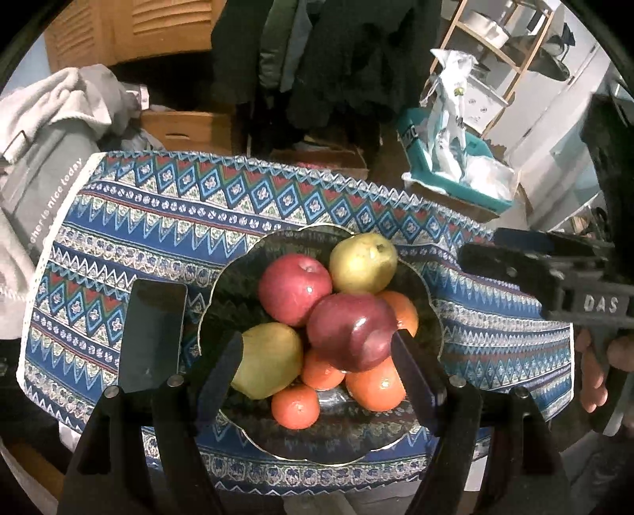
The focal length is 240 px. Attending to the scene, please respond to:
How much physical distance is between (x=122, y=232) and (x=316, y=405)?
1.005 ft

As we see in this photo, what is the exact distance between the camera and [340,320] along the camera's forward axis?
0.592 ft

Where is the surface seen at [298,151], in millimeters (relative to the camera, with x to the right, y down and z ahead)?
(-55, -364, 705)

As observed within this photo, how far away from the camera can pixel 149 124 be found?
543mm

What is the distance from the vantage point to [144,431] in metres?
0.160

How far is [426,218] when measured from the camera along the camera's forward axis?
333 mm

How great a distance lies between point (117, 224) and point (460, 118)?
663 mm

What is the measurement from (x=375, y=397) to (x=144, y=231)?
324 millimetres

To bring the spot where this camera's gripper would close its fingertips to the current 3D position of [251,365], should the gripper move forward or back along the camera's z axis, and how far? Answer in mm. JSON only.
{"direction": "forward", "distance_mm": 55}

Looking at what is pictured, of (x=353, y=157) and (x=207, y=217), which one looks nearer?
(x=207, y=217)

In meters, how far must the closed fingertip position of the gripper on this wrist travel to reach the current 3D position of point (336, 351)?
0.058

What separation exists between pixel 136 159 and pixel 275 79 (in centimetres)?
31.7

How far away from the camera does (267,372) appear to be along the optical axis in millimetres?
186

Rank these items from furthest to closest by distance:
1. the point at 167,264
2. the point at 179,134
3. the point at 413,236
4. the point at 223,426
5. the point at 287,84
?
1. the point at 179,134
2. the point at 287,84
3. the point at 413,236
4. the point at 167,264
5. the point at 223,426

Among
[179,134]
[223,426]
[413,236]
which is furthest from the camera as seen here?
[179,134]

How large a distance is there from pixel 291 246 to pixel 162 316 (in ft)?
0.541

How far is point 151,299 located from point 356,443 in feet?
0.914

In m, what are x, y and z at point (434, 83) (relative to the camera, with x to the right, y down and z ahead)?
(0.238, -0.369, 0.341)

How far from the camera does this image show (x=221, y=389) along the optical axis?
0.080m

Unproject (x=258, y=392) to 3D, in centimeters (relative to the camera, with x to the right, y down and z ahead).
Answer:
(-4.9, 10.7, 18.4)

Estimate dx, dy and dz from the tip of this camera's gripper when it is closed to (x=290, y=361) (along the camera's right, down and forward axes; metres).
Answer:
(-0.021, 0.047, 0.070)

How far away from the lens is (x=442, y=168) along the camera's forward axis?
514 mm

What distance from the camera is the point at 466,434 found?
46 millimetres

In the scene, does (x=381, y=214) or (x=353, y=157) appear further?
(x=353, y=157)

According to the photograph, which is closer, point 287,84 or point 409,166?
point 287,84

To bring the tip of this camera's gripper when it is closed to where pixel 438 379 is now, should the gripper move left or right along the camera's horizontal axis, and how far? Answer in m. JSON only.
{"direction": "right", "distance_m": 0.044}

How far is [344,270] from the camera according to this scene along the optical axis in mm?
223
